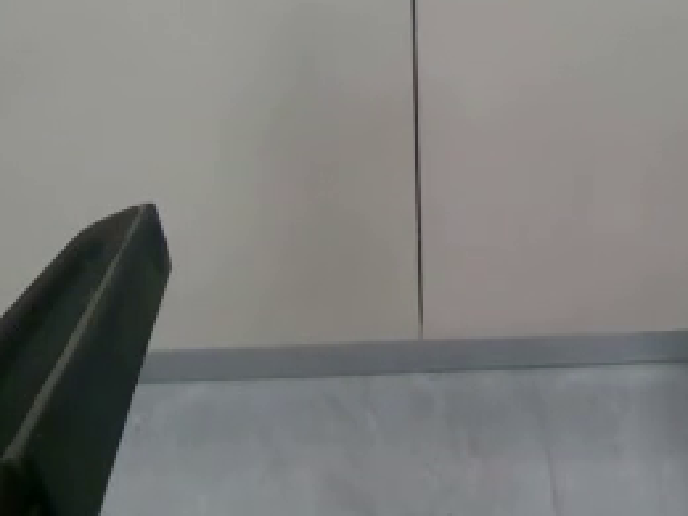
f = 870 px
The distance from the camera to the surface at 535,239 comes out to 76.9 centimetres.
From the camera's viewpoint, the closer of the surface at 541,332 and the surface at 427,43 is the surface at 427,43.
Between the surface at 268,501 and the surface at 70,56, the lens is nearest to the surface at 70,56.
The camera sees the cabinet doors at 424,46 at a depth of 63.3 centimetres.
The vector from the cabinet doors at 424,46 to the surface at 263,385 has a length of 48.8 centimetres.
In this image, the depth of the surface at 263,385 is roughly 98.8 centimetres.
